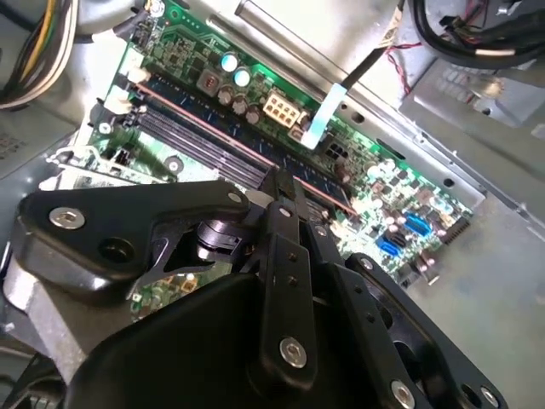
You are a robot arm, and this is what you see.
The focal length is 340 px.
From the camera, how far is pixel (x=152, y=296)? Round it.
I'd estimate 27 centimetres.
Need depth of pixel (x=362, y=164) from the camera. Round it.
Around 21 centimetres.
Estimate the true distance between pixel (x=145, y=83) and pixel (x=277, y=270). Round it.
About 13 centimetres.
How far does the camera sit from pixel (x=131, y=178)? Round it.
The depth is 20 centimetres.
